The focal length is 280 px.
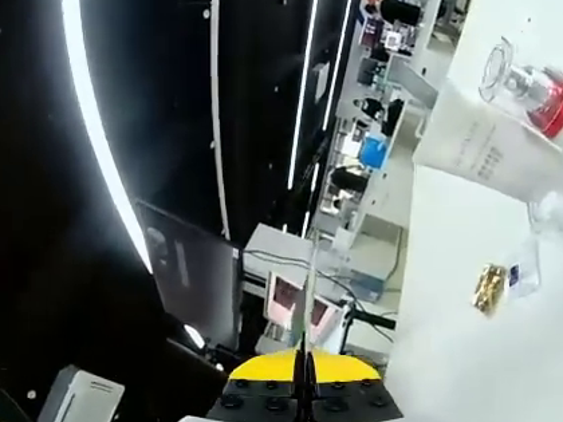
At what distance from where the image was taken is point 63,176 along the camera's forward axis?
1.653 metres

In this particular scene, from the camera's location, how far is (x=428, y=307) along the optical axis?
488mm

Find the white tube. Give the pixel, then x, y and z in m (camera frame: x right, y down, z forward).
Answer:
[480,150], at (0.120, -0.039, 0.140)

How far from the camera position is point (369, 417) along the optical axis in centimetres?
5.8

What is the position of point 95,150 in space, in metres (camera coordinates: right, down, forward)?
(-1.253, -0.419, 1.586)

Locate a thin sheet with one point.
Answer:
[308,307]

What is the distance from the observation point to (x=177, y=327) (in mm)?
3478

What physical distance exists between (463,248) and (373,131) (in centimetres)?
285.4

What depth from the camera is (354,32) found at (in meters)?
4.733

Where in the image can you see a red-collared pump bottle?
(536, 95)

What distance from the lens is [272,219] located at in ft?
18.730

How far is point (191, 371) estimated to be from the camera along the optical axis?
3.707m

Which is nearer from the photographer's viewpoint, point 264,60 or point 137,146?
point 137,146

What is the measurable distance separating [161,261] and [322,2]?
5.187 m

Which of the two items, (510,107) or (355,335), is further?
(355,335)

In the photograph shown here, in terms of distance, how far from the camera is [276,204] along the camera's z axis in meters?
5.718

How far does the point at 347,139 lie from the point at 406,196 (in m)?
3.201

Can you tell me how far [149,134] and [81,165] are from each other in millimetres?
797

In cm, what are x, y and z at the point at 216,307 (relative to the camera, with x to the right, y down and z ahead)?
(-22.1, 31.8, 89.3)

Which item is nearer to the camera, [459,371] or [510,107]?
[510,107]
